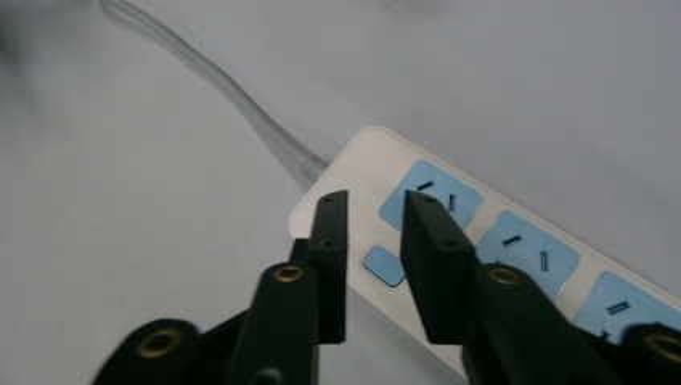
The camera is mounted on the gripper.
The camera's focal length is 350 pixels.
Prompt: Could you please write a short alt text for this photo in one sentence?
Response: A robot gripper's two fingers reach over a power strip lying on a pale surface.

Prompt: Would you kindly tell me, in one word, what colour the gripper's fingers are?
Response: Black

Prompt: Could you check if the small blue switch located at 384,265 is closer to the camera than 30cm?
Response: yes

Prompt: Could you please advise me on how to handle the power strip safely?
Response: Hold it by its plastic casing rather than pulling on the cord, and keep it dry.

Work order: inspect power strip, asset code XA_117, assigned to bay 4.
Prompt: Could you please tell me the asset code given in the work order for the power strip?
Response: The asset code is XA_117.

